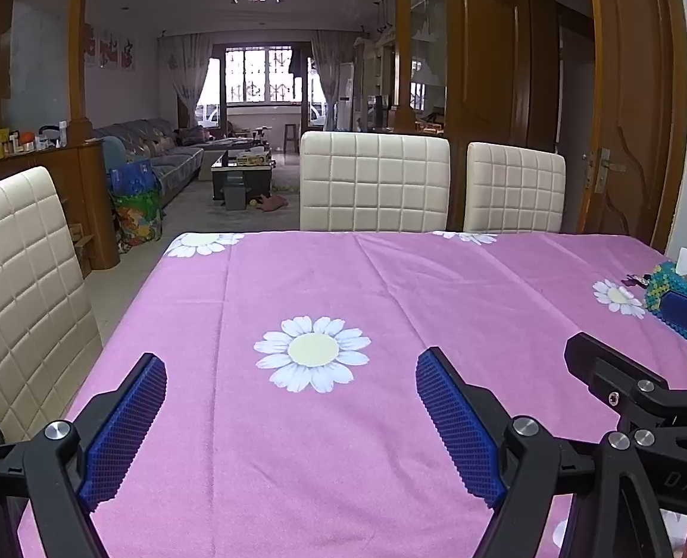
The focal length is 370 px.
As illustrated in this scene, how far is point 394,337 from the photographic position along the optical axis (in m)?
0.457

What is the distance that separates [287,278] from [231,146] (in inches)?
174.56

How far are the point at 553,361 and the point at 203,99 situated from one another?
5760 millimetres

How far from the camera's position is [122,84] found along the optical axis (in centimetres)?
349.8

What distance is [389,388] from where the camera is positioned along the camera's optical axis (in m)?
0.374

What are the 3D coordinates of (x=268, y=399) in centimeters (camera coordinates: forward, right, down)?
(34.6, -7.2, 12.1)

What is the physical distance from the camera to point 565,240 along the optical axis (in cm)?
83.3

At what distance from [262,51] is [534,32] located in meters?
4.320

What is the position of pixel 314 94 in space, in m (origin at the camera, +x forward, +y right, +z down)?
(5.055, -0.376, -2.792)

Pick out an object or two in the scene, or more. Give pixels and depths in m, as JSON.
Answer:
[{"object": "pink daisy-print cloth", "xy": [351, 280], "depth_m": 0.587}]

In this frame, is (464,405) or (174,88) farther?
(174,88)

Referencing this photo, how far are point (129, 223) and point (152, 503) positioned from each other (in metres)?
2.633

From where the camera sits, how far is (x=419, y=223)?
95.2 cm

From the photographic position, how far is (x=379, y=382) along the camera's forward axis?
382 mm

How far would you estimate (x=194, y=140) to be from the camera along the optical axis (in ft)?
16.085

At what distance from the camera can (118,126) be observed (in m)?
3.436

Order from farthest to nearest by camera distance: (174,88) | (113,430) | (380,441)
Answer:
1. (174,88)
2. (380,441)
3. (113,430)

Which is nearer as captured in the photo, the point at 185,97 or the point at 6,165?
the point at 6,165
